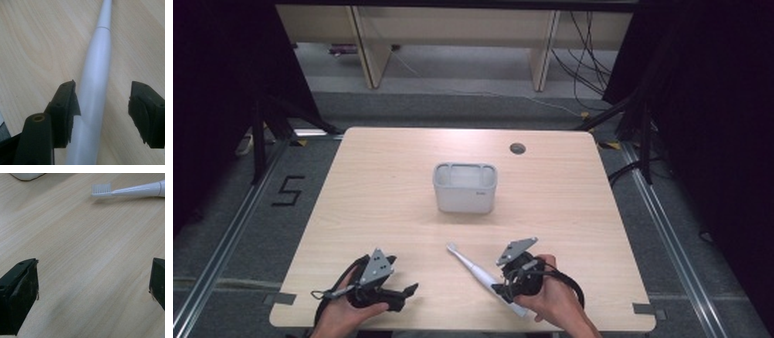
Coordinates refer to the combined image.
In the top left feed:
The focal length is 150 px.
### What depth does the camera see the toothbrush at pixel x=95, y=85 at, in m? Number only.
0.132

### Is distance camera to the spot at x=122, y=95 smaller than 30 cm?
yes

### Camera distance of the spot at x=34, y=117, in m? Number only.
0.067

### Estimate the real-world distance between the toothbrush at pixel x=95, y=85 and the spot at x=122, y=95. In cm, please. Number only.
3.4

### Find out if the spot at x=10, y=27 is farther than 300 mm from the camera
no

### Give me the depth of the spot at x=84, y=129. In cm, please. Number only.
11.3

